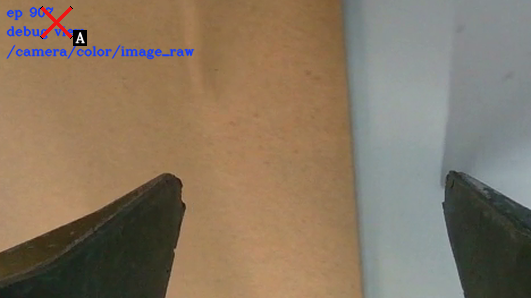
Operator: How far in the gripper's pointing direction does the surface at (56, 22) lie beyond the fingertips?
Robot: The along-axis distance from the fingertips to the surface at (56, 22) works out to 2.4 in.
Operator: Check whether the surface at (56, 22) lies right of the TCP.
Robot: No.
